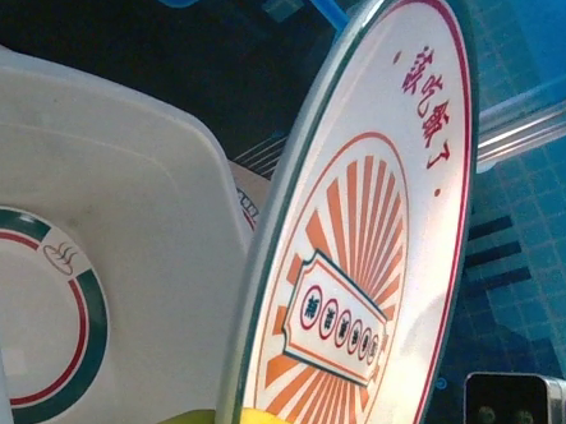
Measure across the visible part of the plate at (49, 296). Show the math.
Physical size: about 16.9 cm
Opposite edges: (35, 214), (66, 408)
Apparent size = sqrt((66 - 35)^2 + (408 - 214)^2) = 196 px
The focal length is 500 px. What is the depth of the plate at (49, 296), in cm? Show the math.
Depth = focal length * physical size / apparent size = 500 * 16.9 / 196 = 43.1 cm
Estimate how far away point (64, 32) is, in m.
0.503
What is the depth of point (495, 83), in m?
0.677
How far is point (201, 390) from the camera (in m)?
0.404
